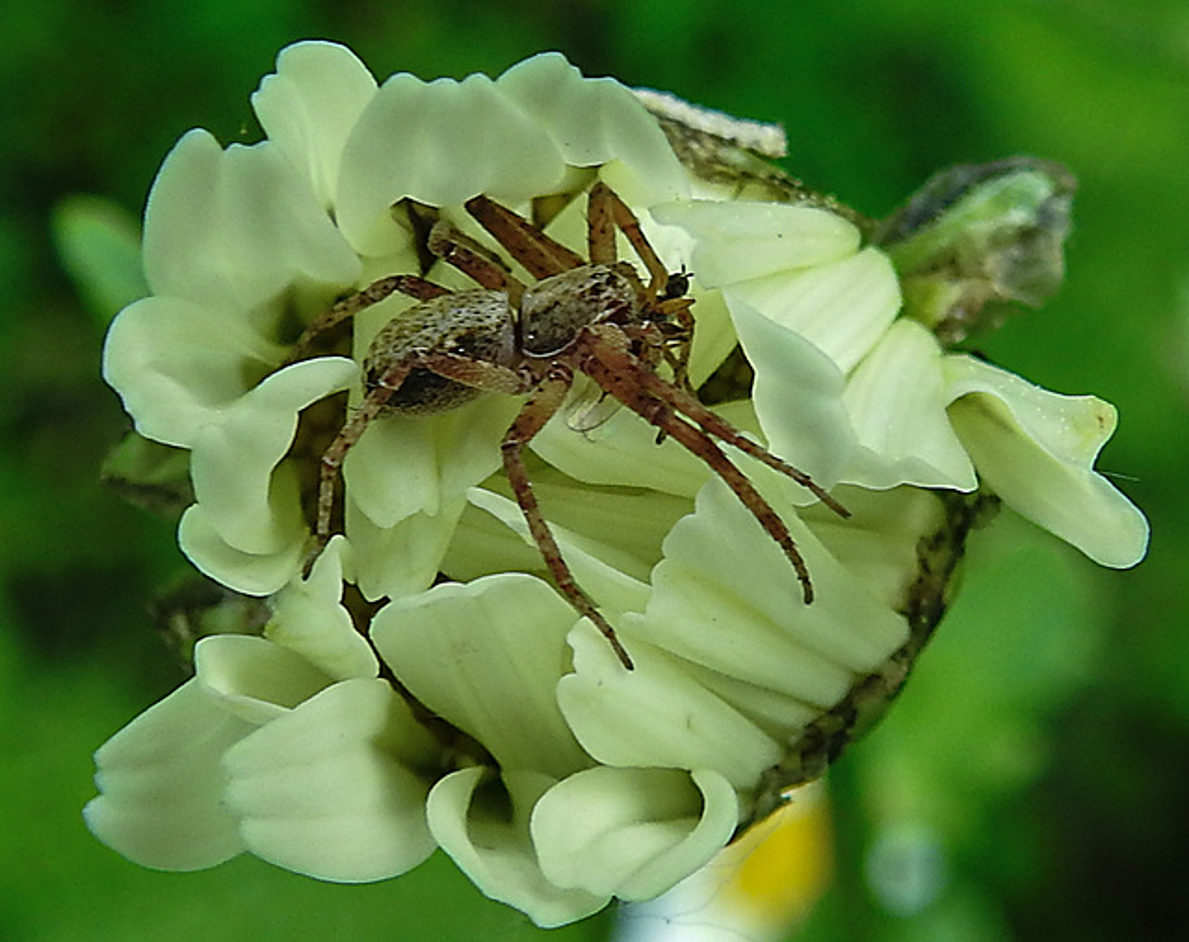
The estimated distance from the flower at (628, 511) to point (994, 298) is 0.4 inches.
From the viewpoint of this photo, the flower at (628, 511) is 1.7 inches away.
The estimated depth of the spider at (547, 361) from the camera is 2.0 inches.
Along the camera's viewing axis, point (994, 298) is 1.9 inches out.
